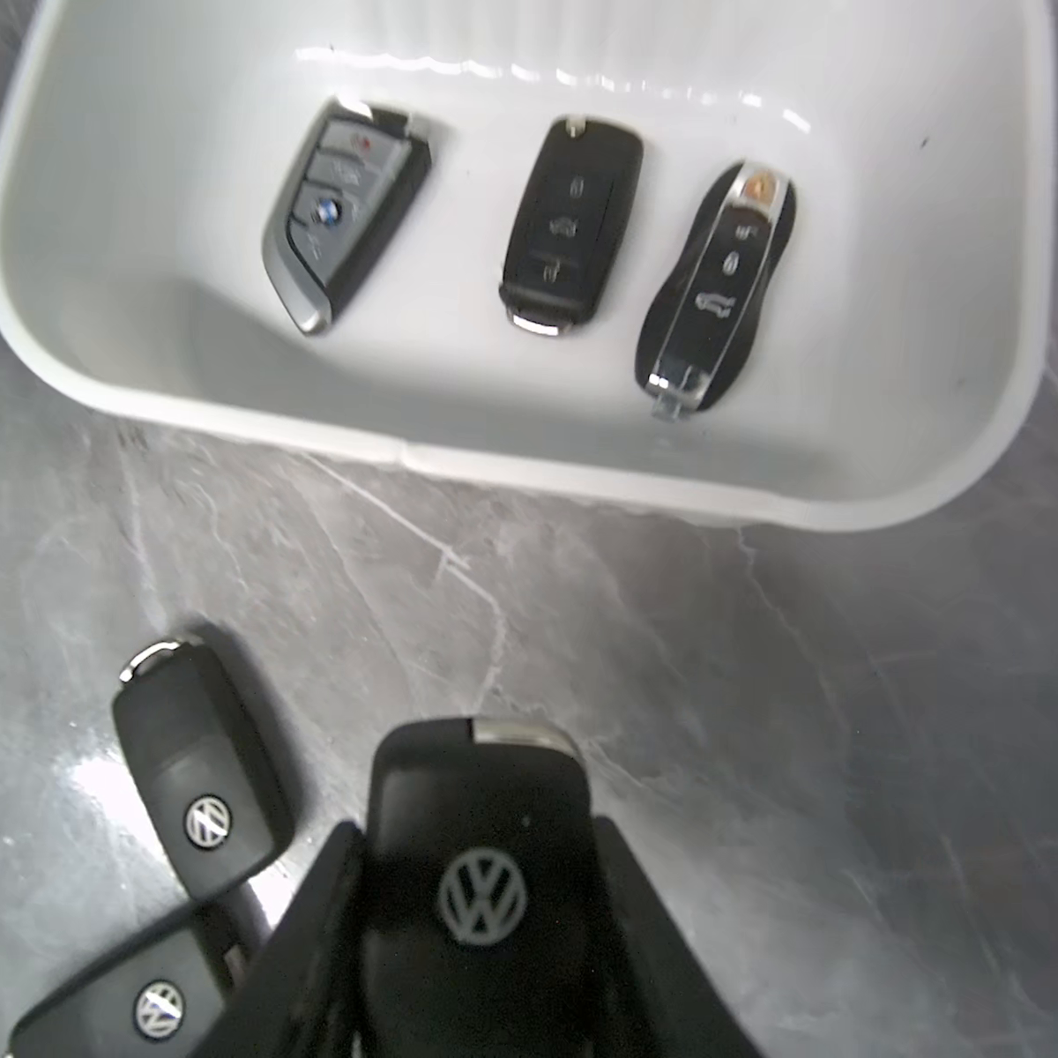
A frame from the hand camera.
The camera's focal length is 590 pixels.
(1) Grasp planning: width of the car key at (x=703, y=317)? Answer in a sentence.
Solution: The car key at (x=703, y=317) has a width of 2.8 centimetres.
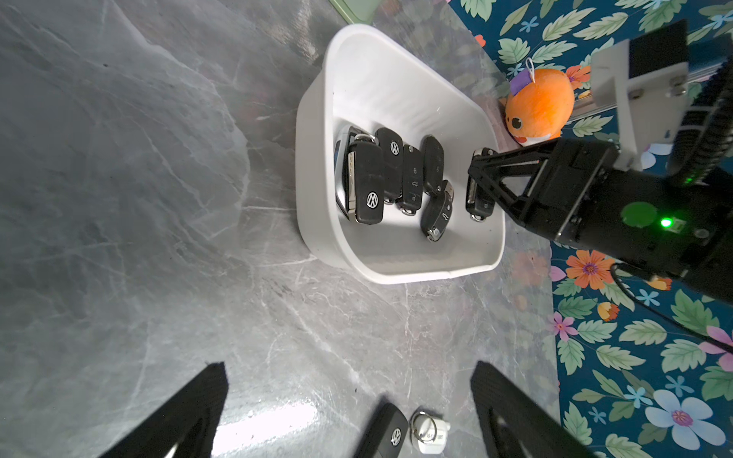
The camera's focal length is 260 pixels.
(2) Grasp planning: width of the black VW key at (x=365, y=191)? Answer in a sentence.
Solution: The black VW key at (x=365, y=191) has a width of 3.1 centimetres.
